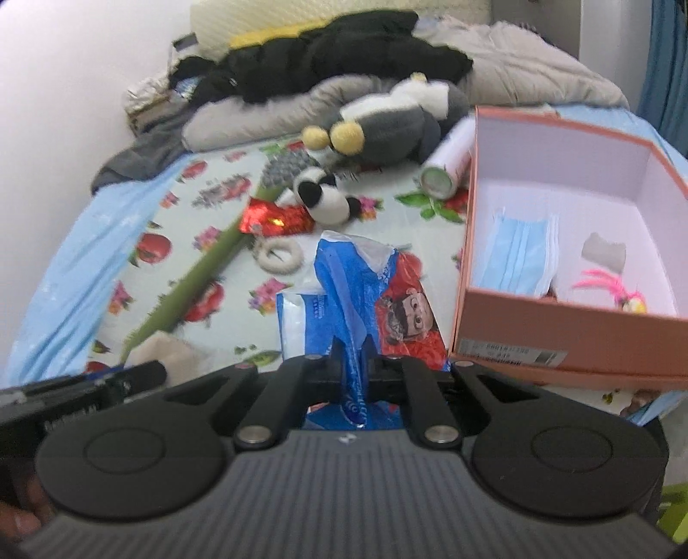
From where the picture was taken, point column 336, row 81 is about 0.625 m away.
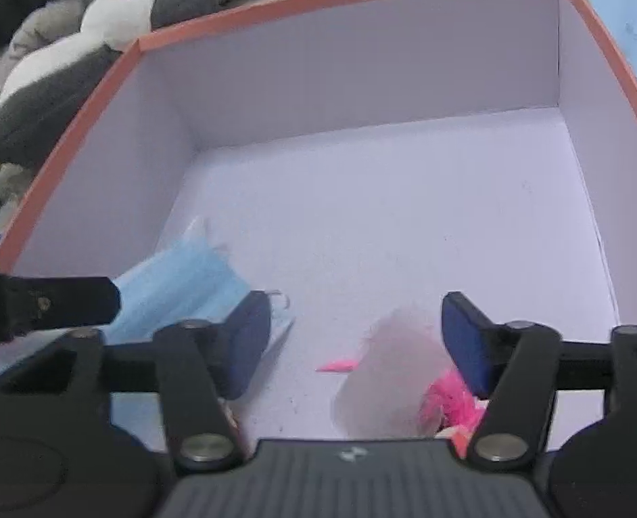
From where the picture was taken, point column 257, row 422 is about 0.261 m away.
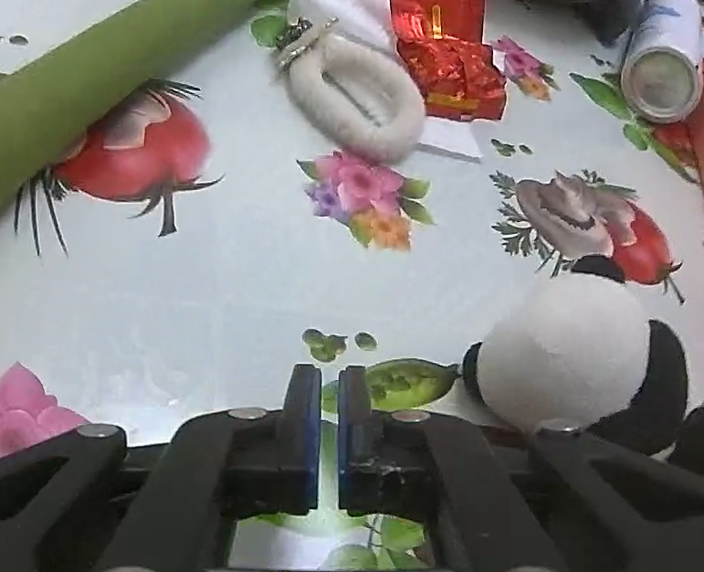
From where the picture was taken, point column 562, row 144 is about 0.368 m away.
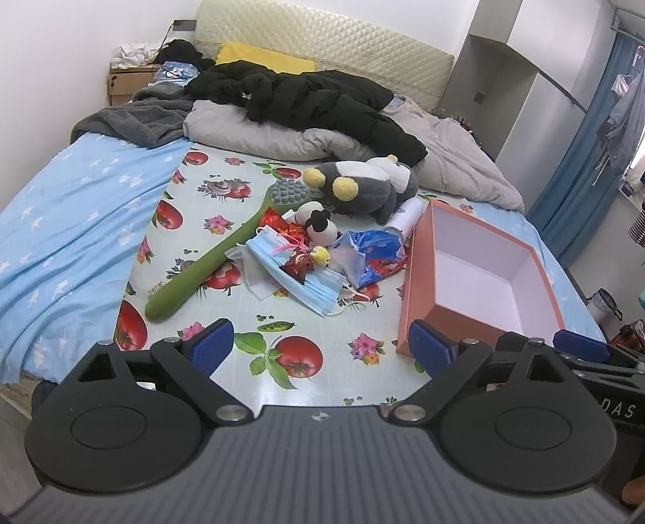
From where the picture was taken, point column 383, row 211 is about 0.703 m away.
